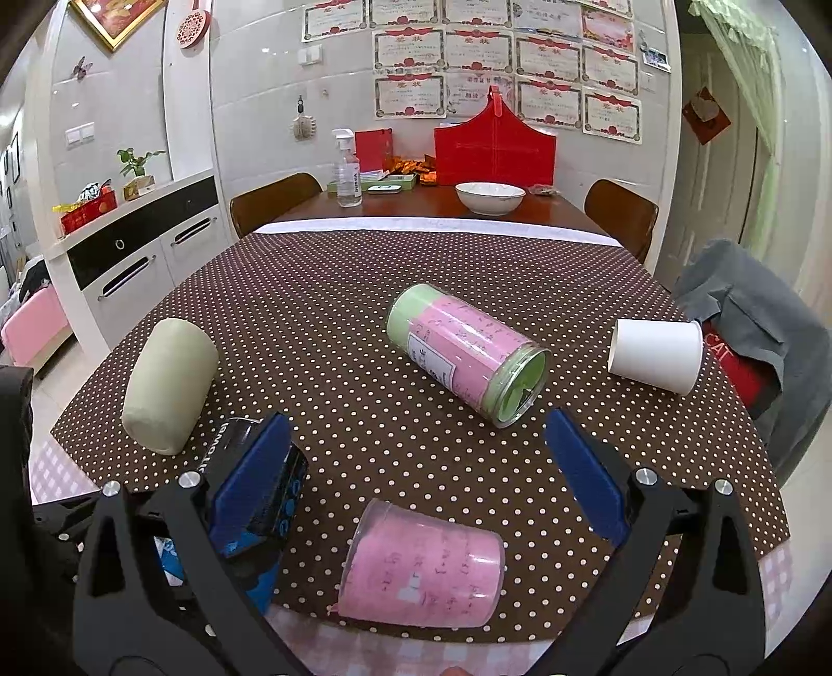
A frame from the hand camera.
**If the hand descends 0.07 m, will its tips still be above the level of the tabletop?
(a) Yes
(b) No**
a

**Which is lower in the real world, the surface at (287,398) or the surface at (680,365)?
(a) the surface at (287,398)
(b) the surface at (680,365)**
a

